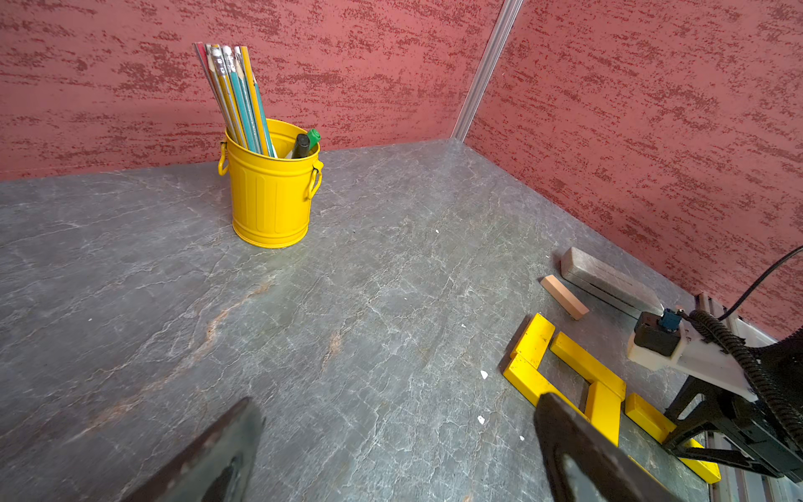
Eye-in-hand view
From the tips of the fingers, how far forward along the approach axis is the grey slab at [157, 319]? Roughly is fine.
14cm forward.

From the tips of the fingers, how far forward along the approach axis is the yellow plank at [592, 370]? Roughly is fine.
19cm forward.

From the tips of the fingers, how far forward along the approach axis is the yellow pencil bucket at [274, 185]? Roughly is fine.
24cm forward.

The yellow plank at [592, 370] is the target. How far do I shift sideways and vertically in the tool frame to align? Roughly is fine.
It's 25cm right and 20cm down in the gripper's frame.

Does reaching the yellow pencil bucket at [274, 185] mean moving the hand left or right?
I'm going with left.

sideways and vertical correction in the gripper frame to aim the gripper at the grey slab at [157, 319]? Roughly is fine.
Aligning the claw with the grey slab at [157, 319] in the end effector's frame takes 22cm left and 8cm down.

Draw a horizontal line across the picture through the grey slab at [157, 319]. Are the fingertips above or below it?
The fingertips appear below the grey slab at [157, 319] in the picture.

